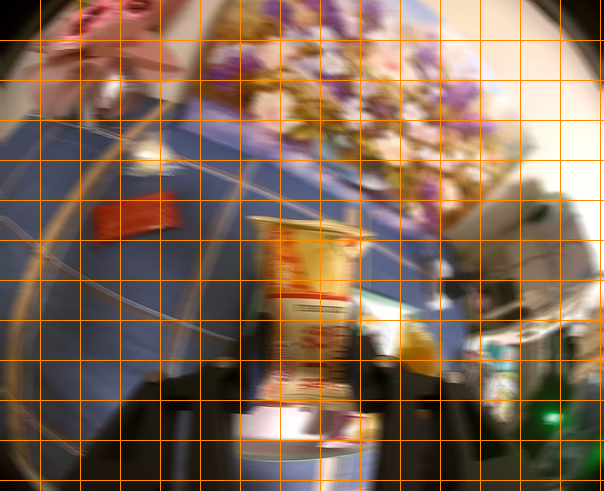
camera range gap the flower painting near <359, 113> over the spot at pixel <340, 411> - 0.068 m
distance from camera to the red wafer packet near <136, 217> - 0.235 m
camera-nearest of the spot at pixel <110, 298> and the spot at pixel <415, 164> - the spot at pixel <110, 298>
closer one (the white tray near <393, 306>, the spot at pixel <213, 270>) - the spot at pixel <213, 270>
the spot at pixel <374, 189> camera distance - 0.406 m
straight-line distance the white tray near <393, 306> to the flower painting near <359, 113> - 0.319 m
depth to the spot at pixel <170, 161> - 0.268 m
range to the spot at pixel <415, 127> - 0.303 m
